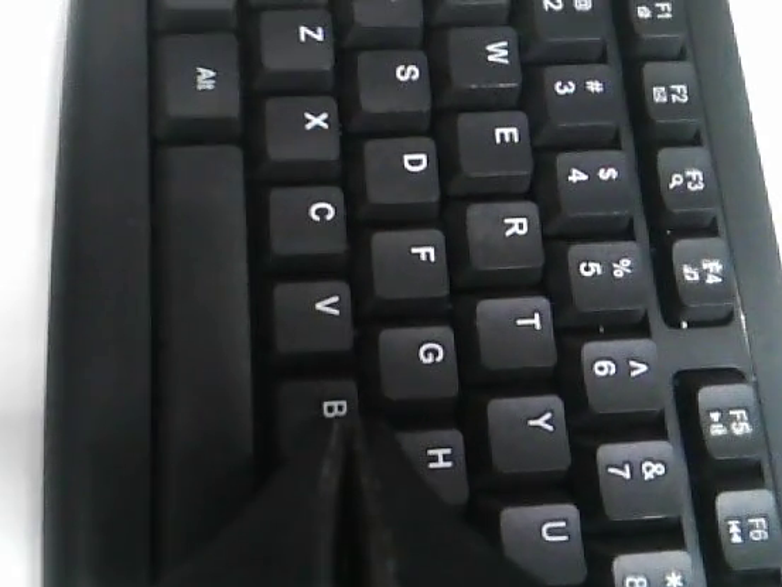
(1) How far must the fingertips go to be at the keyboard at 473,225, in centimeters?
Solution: 5.8 cm
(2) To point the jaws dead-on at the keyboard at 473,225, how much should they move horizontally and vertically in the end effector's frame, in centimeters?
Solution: right by 2.5 cm and up by 4.2 cm
